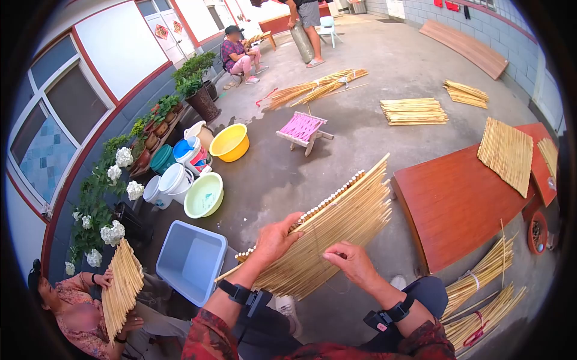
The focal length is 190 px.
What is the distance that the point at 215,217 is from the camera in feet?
3.87

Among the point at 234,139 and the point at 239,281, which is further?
the point at 234,139

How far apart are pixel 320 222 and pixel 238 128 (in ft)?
3.93

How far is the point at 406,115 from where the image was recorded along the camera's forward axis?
41.45 inches

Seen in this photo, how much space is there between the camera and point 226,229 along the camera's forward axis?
1084mm

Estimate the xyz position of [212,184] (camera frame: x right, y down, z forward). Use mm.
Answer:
(-579, 49, 1321)

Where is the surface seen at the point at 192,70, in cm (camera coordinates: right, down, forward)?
(-133.9, -150.4, 199.2)

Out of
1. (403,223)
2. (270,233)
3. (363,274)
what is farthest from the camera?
(403,223)

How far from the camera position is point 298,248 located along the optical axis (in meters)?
0.46

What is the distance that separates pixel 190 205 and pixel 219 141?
1.884ft

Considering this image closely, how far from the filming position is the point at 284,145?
1.32 metres

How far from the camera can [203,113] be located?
2.04 meters

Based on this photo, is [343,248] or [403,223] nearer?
[343,248]

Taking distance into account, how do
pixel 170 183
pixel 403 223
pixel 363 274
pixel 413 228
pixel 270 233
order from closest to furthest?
pixel 363 274, pixel 270 233, pixel 413 228, pixel 403 223, pixel 170 183

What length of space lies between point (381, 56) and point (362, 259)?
2295mm

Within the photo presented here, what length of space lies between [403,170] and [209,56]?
271.8 centimetres

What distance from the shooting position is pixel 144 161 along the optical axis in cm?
145.6

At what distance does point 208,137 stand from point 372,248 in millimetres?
1545

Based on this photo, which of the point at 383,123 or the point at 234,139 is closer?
the point at 383,123

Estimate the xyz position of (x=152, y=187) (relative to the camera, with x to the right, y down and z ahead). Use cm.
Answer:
(-126.5, 8.2, 137.2)

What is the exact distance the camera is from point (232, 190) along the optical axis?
1.23 metres

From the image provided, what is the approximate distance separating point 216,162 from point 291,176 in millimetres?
781

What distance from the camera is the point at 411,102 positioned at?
3.602 ft
